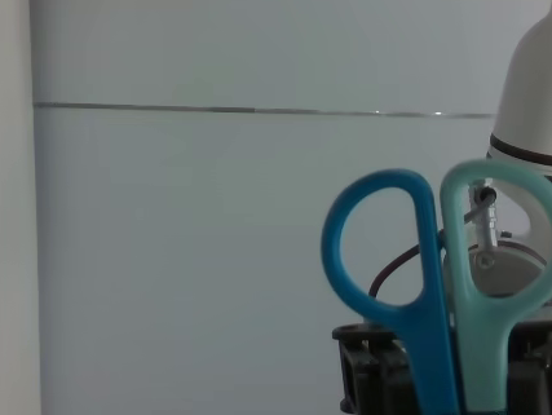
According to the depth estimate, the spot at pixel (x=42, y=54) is 0.74 m from the camera.
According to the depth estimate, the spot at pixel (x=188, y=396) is 0.86 m from the camera.
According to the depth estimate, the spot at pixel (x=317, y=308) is 0.85 m from the camera.
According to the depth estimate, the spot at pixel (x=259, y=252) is 0.83 m from the camera.
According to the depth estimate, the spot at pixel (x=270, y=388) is 0.87 m from the camera.
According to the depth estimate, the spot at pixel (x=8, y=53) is 0.60 m from the camera.
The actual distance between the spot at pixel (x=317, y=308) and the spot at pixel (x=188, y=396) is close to 0.17 m.
